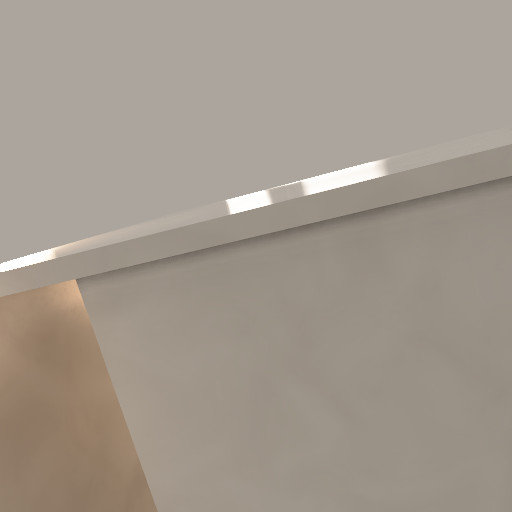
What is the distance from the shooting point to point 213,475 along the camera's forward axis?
119.6cm

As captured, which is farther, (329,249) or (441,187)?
(329,249)

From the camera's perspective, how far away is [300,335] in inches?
41.59

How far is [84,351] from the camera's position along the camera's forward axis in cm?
238.8

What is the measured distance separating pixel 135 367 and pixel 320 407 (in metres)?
0.571

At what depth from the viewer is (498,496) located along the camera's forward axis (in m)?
1.082

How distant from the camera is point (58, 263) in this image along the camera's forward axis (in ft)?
3.451

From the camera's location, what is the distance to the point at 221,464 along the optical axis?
118.3 centimetres

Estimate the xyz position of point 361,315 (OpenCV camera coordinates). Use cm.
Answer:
(28.8, 16.2, 102.1)

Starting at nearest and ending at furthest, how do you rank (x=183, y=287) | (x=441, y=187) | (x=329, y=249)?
(x=441, y=187)
(x=329, y=249)
(x=183, y=287)

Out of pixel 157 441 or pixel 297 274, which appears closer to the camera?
pixel 297 274

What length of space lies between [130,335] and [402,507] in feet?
3.191

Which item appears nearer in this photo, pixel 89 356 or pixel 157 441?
pixel 157 441

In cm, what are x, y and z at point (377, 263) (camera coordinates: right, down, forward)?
(32.0, 2.0, 98.5)

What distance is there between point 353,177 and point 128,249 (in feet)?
2.480

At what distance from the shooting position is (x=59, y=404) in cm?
209.3

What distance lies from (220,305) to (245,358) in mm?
175

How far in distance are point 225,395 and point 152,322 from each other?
1.020 ft

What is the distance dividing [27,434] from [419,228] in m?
2.029

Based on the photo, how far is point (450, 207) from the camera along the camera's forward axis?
93.2 cm

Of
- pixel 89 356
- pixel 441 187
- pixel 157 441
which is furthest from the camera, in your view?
pixel 89 356

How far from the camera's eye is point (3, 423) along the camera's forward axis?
174.2 centimetres

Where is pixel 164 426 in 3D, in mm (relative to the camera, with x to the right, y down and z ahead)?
(-289, 538, 1181)
